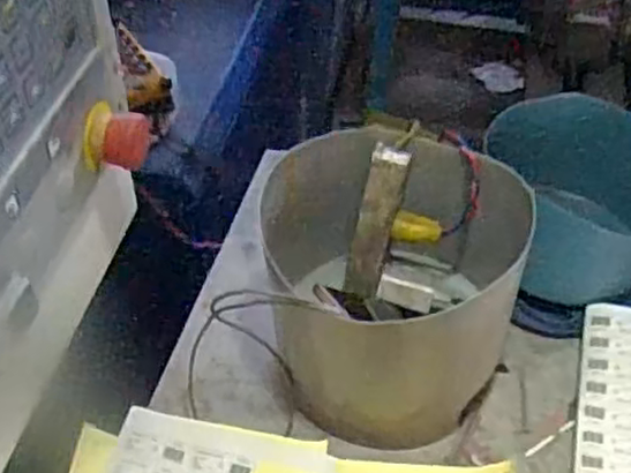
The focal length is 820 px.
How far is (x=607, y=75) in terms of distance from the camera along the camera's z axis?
1.86 meters

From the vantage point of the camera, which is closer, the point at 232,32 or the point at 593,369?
the point at 593,369

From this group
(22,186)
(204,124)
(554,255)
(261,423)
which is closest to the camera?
(22,186)

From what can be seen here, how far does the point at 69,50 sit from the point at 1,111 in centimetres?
8.0

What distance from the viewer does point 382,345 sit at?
2.112 feet

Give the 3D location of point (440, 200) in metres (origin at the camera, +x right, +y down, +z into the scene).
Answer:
(0.119, -0.035, 0.780)

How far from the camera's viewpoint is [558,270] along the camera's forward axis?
2.848 feet

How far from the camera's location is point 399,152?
0.74 meters

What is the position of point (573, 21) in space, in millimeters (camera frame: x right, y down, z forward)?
(592, -493, 1880)

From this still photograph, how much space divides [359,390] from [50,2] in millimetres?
385

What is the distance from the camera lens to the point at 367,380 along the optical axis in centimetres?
67.6

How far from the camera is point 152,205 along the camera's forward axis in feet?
3.03

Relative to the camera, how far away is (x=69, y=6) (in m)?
0.51

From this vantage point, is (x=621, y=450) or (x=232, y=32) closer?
(x=621, y=450)

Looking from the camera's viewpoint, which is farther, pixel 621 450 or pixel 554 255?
pixel 554 255

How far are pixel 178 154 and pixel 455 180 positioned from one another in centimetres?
36.3

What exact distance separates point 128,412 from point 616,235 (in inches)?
20.32

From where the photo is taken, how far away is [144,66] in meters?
0.98

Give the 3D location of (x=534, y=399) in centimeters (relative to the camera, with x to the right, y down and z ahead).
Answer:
(20.6, 15.3, 76.9)

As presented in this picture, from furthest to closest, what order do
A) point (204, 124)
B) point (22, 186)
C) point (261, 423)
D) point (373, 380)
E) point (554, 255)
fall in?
point (204, 124) → point (554, 255) → point (261, 423) → point (373, 380) → point (22, 186)

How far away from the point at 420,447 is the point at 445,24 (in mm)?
1615

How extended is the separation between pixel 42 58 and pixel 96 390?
1.140ft

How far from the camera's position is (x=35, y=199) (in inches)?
19.65
